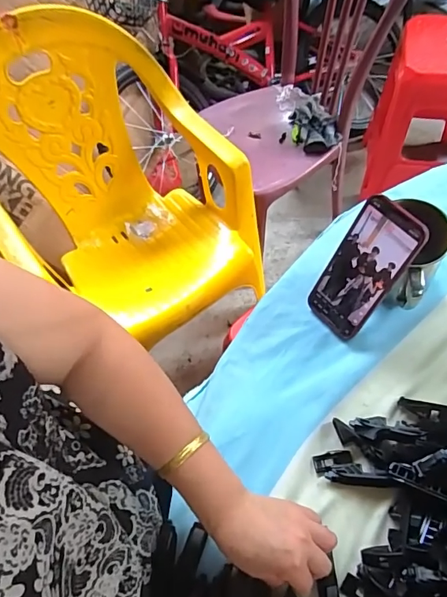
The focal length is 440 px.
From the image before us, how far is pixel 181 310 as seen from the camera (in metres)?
1.110

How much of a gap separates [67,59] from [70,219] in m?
0.373

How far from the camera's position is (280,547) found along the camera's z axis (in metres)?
0.357

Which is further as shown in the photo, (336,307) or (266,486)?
(336,307)

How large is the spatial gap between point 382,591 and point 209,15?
8.672 feet

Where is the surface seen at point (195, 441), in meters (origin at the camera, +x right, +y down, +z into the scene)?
(-0.024, 0.128, 0.389)

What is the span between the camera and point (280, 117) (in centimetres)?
136.1

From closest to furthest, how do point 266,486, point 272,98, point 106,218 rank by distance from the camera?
1. point 266,486
2. point 106,218
3. point 272,98

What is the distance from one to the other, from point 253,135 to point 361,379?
3.413 feet

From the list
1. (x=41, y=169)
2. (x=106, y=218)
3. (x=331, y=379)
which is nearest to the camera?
(x=331, y=379)

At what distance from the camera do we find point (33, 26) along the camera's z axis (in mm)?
1077

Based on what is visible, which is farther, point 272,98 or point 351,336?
point 272,98

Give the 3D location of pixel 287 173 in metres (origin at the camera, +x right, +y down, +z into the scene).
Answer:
(0.183, -0.340, 1.256)

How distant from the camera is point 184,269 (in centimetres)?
118.7

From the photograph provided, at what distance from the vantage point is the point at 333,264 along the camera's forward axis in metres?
0.526

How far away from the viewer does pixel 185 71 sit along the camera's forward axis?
1.788 m

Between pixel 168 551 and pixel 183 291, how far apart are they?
0.765 metres

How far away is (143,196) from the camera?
1.329 meters

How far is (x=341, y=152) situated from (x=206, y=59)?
3.763 ft

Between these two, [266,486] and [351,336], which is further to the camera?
[351,336]

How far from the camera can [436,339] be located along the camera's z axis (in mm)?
519

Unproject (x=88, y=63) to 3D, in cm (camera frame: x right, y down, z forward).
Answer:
(-31.1, -54.8, 114.4)

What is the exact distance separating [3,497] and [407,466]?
365mm
